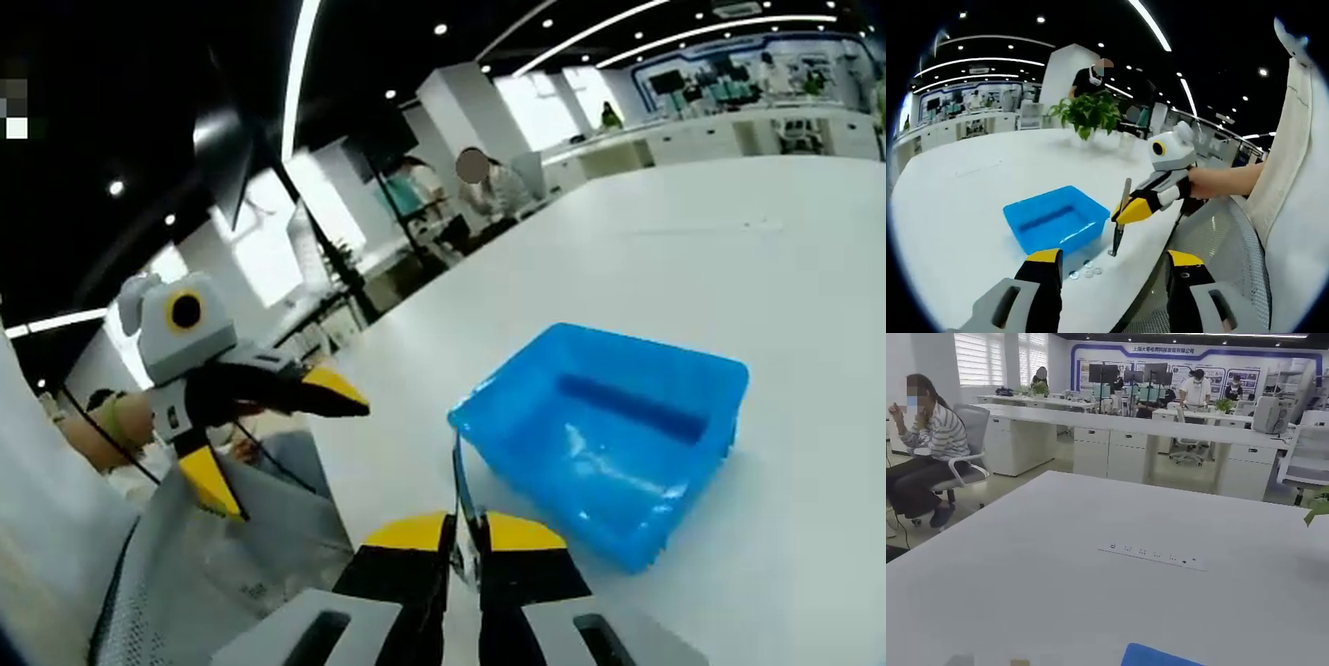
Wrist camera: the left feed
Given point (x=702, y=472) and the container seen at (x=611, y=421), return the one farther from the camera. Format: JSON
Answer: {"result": "container seen at (x=611, y=421)"}
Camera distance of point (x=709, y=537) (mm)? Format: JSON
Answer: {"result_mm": 110}
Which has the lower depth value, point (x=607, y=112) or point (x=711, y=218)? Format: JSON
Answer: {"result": "point (x=711, y=218)"}
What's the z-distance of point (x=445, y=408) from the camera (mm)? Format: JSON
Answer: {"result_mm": 348}
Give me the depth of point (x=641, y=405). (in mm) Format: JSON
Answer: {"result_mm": 206}
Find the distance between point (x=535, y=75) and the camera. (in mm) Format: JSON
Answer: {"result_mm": 4437}
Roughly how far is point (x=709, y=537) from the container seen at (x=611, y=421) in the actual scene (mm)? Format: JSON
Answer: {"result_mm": 114}
